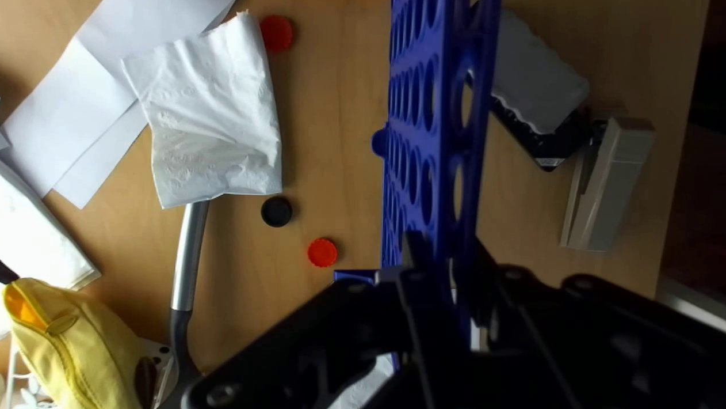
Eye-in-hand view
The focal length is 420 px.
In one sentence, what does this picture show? It shows a dark gripper at a blue grid with round holes, above a wooden table scattered with napkins, papers, small discs, a stapler and a yellow pouch.
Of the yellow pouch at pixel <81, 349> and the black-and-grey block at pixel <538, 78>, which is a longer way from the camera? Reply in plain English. The yellow pouch is farther.
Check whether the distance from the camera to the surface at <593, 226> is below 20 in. Yes
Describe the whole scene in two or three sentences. A wrist or gripper camera looks down on a cluttered light-brown wooden table, with a dark gripper at the bottom and a blue plastic frame with rows of round holes standing upright in front of it. On the left are white papers, a crumpled white napkin over a tool with a metal shaft, and a yellow pouch; red and black discs lie near the middle. On the right are another folded white napkin on top of a dark object and a grey stapler.
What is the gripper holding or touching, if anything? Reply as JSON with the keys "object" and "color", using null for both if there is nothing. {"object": "plastic grid with rows of round holes", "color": "blue"}
